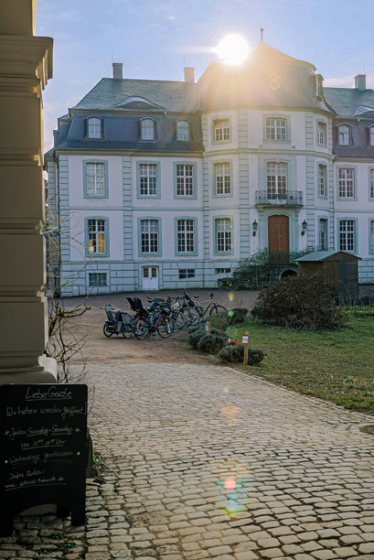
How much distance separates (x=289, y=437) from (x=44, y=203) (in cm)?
363

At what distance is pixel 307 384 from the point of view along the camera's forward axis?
10.5 m

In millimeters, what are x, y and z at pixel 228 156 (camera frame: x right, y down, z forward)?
(2347, -6966, 35806)

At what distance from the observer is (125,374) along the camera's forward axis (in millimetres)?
11705

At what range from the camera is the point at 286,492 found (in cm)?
507

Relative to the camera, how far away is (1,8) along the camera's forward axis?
4.71m

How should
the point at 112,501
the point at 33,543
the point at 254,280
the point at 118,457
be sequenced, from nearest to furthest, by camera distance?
the point at 33,543 → the point at 112,501 → the point at 118,457 → the point at 254,280

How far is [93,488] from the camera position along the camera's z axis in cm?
533

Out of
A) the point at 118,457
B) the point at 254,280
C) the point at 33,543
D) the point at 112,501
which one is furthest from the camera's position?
the point at 254,280

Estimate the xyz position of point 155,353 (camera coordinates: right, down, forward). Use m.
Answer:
(-0.70, 1.70, 14.95)

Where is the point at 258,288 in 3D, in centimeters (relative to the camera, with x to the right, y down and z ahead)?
(385, 46, 3407)

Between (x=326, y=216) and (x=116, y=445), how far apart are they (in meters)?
32.8

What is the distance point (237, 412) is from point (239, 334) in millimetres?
9844

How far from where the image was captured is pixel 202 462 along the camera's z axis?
5982mm

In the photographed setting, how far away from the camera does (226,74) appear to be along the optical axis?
36.2 metres

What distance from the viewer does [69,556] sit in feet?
13.3

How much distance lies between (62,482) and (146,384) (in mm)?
6103

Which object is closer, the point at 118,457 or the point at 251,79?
the point at 118,457

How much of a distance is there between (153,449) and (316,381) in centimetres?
498

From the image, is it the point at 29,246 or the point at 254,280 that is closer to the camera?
the point at 29,246

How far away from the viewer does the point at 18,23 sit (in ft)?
15.6

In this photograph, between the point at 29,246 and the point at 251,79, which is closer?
the point at 29,246

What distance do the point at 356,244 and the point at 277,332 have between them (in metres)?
22.0
